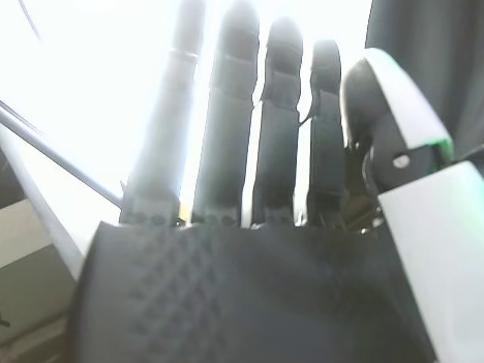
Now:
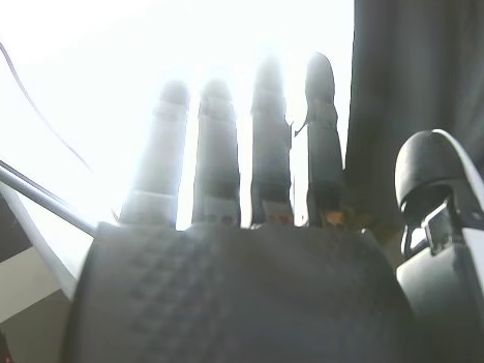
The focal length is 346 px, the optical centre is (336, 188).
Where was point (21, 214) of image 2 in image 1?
[12, 155]
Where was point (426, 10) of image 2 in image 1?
out of view
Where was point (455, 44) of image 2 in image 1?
[474, 26]
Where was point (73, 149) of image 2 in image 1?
[73, 88]
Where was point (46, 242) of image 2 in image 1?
[37, 188]
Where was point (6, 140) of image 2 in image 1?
[1, 71]
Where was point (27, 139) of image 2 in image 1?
[24, 72]
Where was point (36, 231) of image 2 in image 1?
[28, 175]
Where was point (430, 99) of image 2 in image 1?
[442, 82]
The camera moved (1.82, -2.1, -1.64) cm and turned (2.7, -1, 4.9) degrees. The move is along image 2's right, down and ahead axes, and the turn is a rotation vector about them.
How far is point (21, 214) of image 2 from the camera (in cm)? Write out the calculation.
Same point in image 1: (12, 155)
Lens distortion: too large to triangulate
Depth ≈ 44.2 cm
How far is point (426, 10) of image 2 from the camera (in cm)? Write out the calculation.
Same point in image 1: out of view, so can't triangulate
Depth ≈ 78.4 cm
